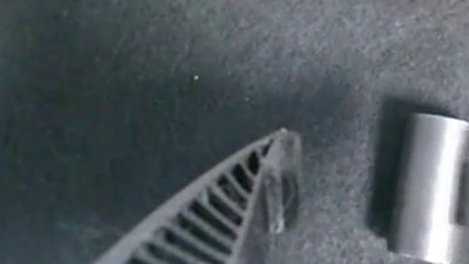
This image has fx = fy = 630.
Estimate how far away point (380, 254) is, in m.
0.168
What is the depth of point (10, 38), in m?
0.181
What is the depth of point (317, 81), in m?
0.176
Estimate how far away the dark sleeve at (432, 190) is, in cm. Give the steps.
True size: about 3.5 cm
Endpoints: (422, 260), (444, 117)
Size in the image = sqrt((444 - 422)^2 + (260 - 117)^2) = 145 px
Distance = focal length * true size / size in the image = 630 * 3.5 / 145 = 15.2 cm
